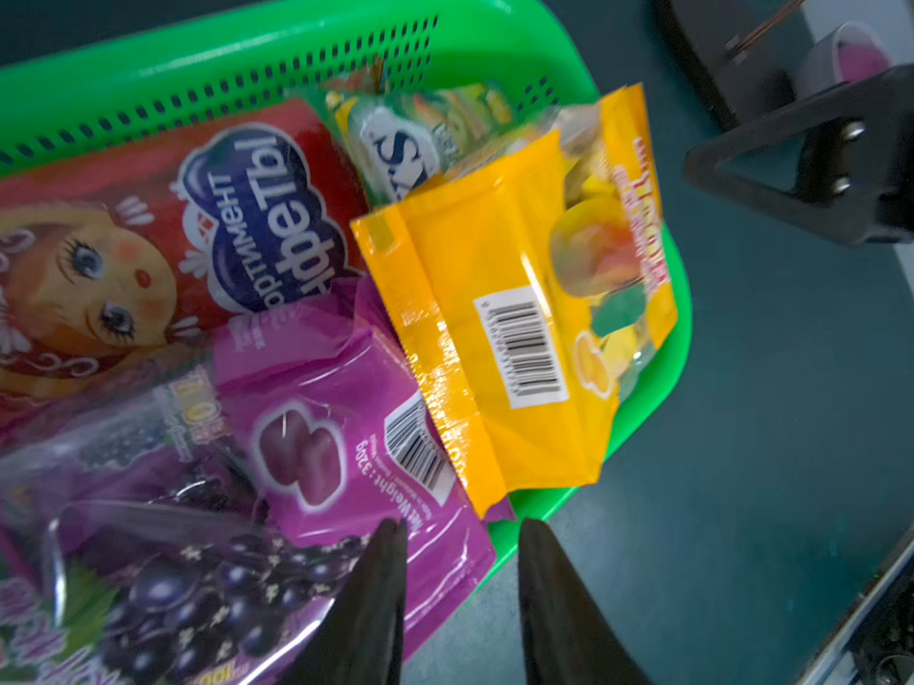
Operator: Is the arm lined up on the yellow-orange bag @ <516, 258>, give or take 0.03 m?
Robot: no
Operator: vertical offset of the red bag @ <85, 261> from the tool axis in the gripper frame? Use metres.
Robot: up by 0.042
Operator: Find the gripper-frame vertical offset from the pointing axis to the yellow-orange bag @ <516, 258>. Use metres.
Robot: up by 0.041
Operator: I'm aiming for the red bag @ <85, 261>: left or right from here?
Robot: left
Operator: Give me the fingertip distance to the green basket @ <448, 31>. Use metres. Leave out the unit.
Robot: 0.253
